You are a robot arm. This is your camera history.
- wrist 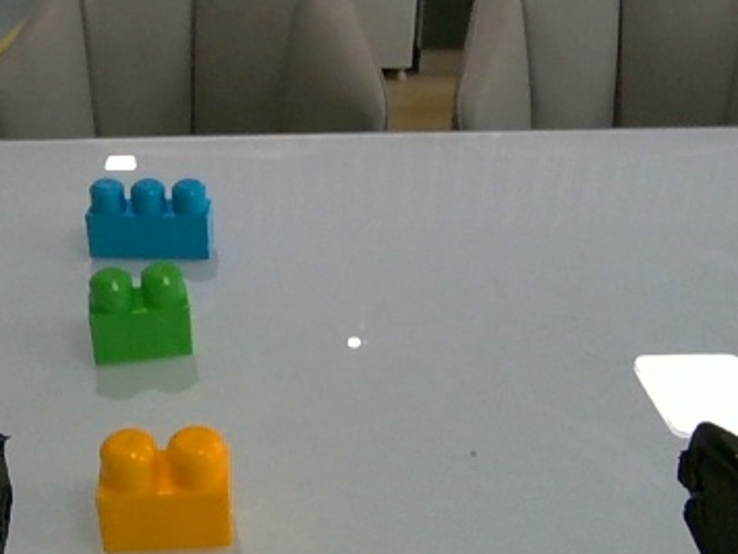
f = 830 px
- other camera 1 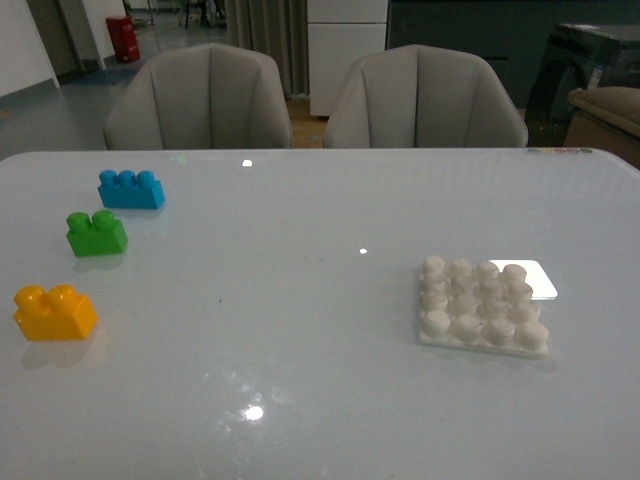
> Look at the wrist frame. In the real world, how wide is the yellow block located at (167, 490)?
Roughly 0.061 m.
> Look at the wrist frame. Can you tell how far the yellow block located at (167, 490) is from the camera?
Roughly 0.381 m.
